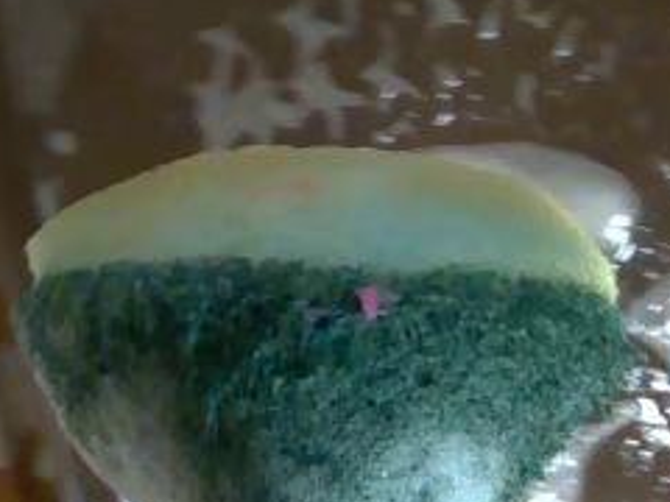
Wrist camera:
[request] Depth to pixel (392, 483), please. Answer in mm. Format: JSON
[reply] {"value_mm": 72}
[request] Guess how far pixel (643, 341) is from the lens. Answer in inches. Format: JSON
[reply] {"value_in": 10.4}
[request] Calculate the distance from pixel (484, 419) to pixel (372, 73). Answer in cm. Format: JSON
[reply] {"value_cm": 16.3}
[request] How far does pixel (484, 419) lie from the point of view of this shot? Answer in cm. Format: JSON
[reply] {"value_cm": 7.4}
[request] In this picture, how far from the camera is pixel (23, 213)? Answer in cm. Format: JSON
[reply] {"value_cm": 21.1}
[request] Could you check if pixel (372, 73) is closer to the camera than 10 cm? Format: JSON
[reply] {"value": false}
